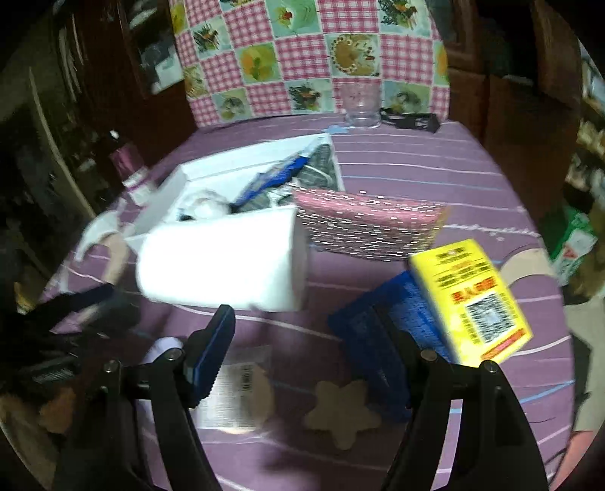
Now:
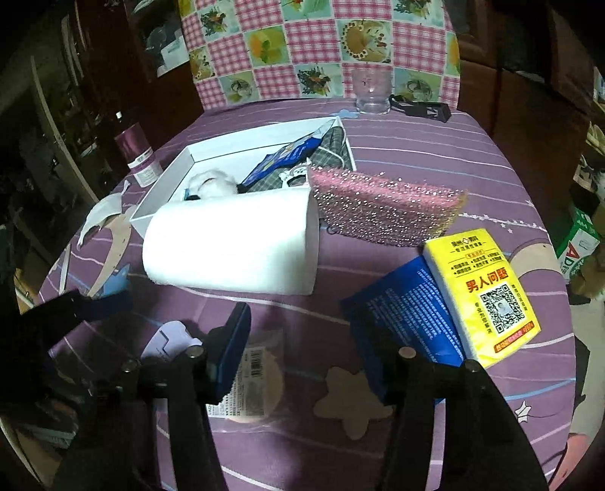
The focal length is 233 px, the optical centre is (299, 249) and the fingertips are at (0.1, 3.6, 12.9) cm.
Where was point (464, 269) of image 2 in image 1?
[451, 280]
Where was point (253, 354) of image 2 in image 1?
[244, 369]
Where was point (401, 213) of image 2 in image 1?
[383, 229]
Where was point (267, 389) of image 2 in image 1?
[257, 402]
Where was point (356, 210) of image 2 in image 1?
[339, 228]
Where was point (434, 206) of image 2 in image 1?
[415, 221]
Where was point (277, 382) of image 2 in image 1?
[266, 395]
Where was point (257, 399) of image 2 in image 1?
[247, 411]
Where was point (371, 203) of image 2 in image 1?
[353, 221]
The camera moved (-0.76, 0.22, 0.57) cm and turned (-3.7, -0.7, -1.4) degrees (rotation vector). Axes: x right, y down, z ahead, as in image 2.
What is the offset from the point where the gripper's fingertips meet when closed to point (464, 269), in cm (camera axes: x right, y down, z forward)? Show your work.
In image 1: (451, 280)
Lens distortion: too large to triangulate
Depth ≈ 12.8 cm
Right of the camera ≈ 11.2 cm
Down from the camera ≈ 1.4 cm
From the fingertips = (right, down, depth) − fingertips = (11.2, 1.4, 12.8) − (0.1, 3.6, 12.9) = (11.1, -2.2, -0.1) cm
If I closed now, would that point be between the fingertips? no
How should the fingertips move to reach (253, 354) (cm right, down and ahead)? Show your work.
In image 1: (244, 369)
Lens distortion: too large to triangulate
Depth ≈ 14.2 cm
Right of the camera ≈ -3.0 cm
Down from the camera ≈ 7.1 cm
From the fingertips = (right, down, depth) − fingertips = (-3.0, 7.1, 14.2) − (0.1, 3.6, 12.9) = (-3.1, 3.5, 1.3) cm
If I closed now, would that point be between the fingertips? no
